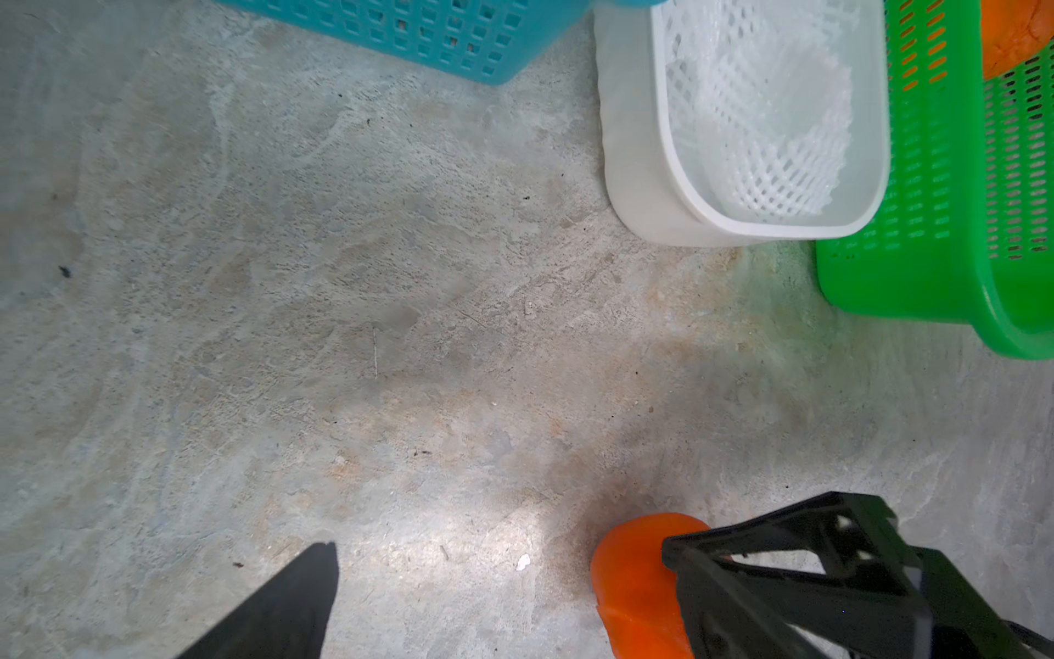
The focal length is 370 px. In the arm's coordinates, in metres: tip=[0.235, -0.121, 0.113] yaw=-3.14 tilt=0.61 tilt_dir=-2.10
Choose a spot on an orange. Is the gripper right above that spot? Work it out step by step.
Orange: pixel (634, 584)
Going straight down, the gripper lands at: (447, 458)
Gap right in the image ≈ 0.082 m
Gap up in the image ≈ -0.052 m
Image right, in the arm's axes = (cos(yaw), sin(yaw)) = (cos(-3.14), sin(-3.14)) = (-1.000, -0.002)
Image up, in the arm's axes = (-sin(yaw), cos(yaw)) = (0.002, -1.000)
Move = gap right × image right + gap up × image up = 0.082 × (-1.000, -0.002) + (-0.052) × (0.002, -1.000) = (-0.082, 0.052) m
Goal = tip + move = (0.235, -0.121) + (-0.082, 0.052) = (0.153, -0.069) m
Distance to move = √((-0.082)² + 0.052²) = 0.097 m
Lined up (within 0.02 m)? 0.097 ≥ 0.02, so no
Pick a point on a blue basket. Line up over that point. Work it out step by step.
Blue basket: pixel (477, 39)
Going straight down, the gripper lands at: (447, 458)
Gap right in the image ≈ 0.004 m
Gap up in the image ≈ 0.177 m
Image right, in the arm's axes = (cos(yaw), sin(yaw)) = (cos(-3.14), sin(-3.14)) = (-1.000, -0.002)
Image up, in the arm's axes = (-sin(yaw), cos(yaw)) = (0.002, -1.000)
Move = gap right × image right + gap up × image up = 0.004 × (-1.000, -0.002) + 0.177 × (0.002, -1.000) = (-0.004, -0.177) m
Goal = tip + move = (0.235, -0.121) + (-0.004, -0.177) = (0.231, -0.298) m
Distance to move = √((-0.004)² + (-0.177)²) = 0.177 m
Lined up already (within 0.02 m)? 0.177 ≥ 0.02, so no
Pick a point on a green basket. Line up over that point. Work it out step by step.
Green basket: pixel (949, 257)
Going straight down, the gripper lands at: (447, 458)
Gap right in the image ≈ 0.262 m
Gap up in the image ≈ 0.101 m
Image right, in the arm's axes = (cos(yaw), sin(yaw)) = (cos(-3.14), sin(-3.14)) = (-1.000, -0.002)
Image up, in the arm's axes = (-sin(yaw), cos(yaw)) = (0.002, -1.000)
Move = gap right × image right + gap up × image up = 0.262 × (-1.000, -0.002) + 0.101 × (0.002, -1.000) = (-0.262, -0.102) m
Goal = tip + move = (0.235, -0.121) + (-0.262, -0.102) = (-0.027, -0.223) m
Distance to move = √((-0.262)² + (-0.102)²) = 0.281 m
Lined up already (within 0.02 m)? 0.281 ≥ 0.02, so no
